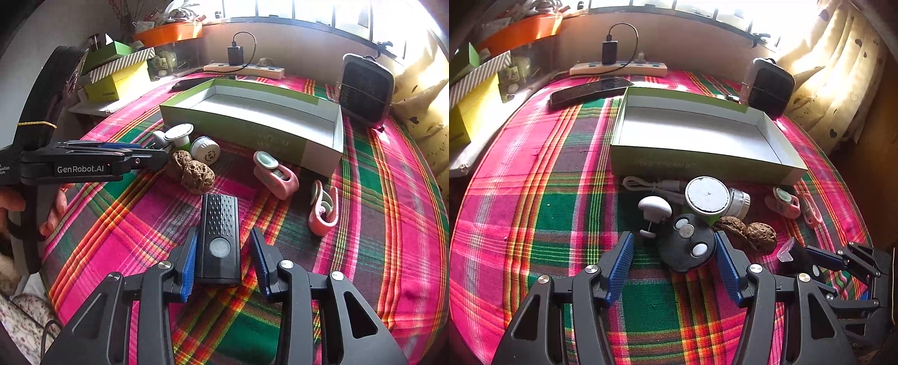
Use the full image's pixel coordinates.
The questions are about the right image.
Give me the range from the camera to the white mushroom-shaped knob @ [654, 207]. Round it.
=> Roughly 12 centimetres.
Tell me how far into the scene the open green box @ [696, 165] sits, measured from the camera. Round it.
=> Roughly 16 centimetres.
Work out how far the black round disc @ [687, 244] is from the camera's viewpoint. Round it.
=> Roughly 11 centimetres.
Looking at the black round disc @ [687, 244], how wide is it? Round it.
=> Roughly 4 centimetres.
